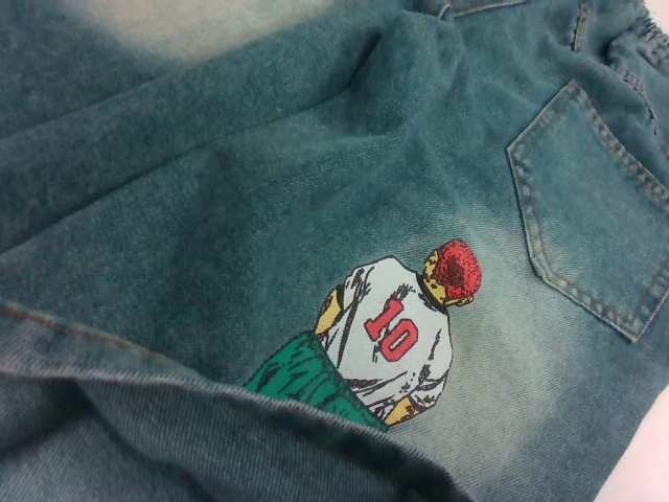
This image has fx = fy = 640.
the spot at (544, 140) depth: 348 mm
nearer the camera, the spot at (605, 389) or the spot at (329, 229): the spot at (329, 229)
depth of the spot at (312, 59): 264 mm
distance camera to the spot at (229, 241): 214 mm
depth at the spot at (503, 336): 275 mm
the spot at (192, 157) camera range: 222 mm
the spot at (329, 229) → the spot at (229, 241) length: 42 mm
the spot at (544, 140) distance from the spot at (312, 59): 151 mm
